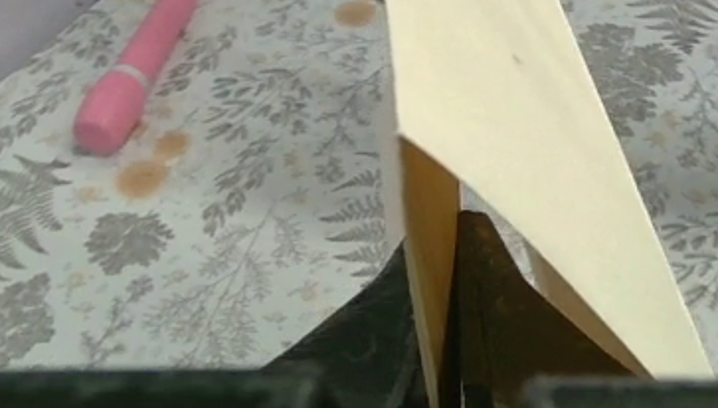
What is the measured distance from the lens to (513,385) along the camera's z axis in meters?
0.08

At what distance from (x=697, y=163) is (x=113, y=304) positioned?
1.533 ft

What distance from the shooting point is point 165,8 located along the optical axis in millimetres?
792

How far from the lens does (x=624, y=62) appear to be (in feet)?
2.51

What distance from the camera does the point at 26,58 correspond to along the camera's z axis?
0.81m

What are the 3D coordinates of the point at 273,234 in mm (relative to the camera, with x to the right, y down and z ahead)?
(-62, 22, 661)

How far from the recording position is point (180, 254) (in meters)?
0.66

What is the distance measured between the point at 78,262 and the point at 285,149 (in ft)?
0.58

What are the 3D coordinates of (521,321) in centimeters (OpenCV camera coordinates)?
(1.8, 1.3, 9.3)

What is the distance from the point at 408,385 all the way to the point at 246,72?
0.72m

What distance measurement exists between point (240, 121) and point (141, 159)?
85 mm

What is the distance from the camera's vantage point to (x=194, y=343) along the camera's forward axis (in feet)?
2.00

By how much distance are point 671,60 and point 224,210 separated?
1.398 feet

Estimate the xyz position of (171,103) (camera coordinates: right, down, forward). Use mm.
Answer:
(-159, -88, 755)

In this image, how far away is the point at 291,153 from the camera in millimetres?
713

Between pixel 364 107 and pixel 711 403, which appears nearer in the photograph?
pixel 711 403

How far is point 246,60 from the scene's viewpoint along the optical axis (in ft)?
2.58

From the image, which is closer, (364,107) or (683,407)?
(683,407)

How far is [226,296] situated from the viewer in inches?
24.82

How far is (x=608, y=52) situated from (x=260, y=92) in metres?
0.32
